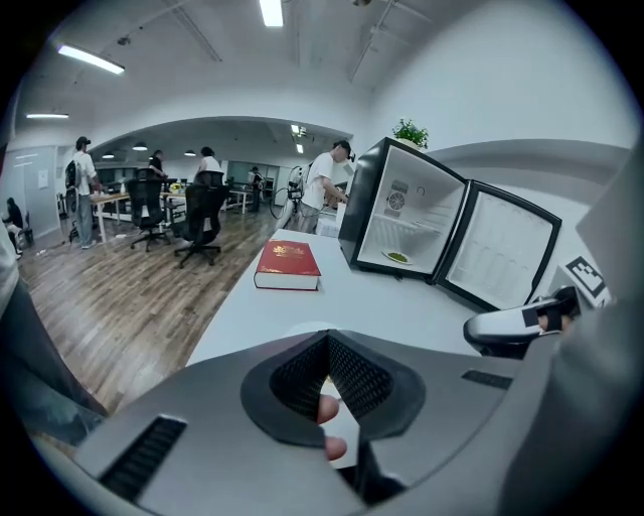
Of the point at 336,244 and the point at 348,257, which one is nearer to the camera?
the point at 348,257

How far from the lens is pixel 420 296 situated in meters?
0.504

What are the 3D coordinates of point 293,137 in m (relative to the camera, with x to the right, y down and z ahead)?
(-0.965, -3.786, 4.073)

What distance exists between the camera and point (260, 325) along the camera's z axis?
27.6cm

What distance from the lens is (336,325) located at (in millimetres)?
323

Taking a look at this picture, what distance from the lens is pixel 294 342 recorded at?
0.089 meters

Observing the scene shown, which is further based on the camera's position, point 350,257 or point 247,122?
point 247,122

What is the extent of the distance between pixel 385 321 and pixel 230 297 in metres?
0.386

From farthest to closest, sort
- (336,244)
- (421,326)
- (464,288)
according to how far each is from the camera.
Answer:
(336,244) → (464,288) → (421,326)

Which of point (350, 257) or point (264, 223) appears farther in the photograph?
point (264, 223)

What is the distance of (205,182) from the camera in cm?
119.6

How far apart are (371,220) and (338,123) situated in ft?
8.311

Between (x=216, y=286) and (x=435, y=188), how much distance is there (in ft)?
6.261

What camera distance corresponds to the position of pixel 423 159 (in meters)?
0.429

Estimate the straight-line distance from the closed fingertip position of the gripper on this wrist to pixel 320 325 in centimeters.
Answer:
20.3

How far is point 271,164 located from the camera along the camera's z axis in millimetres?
4461

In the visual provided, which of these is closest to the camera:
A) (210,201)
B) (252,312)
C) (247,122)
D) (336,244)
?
(252,312)

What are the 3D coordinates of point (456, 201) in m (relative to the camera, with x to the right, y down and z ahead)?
(0.560, -0.235, 0.502)

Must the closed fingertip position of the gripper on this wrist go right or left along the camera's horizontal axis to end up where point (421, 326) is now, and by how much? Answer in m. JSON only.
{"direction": "right", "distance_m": 0.261}

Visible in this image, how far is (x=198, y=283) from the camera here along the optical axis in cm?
130.8

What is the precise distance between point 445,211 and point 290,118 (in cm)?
265.7

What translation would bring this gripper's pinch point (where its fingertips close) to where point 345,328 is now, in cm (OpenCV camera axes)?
(4.1, 10.5, 20.7)

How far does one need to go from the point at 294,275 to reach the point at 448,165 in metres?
1.188

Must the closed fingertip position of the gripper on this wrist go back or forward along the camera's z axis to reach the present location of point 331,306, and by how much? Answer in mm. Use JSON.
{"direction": "forward", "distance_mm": 267}

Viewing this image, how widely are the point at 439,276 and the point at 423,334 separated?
1.180ft

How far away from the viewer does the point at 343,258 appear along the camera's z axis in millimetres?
700

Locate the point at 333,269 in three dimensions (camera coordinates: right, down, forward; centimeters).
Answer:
(3.8, 5.0, 57.6)
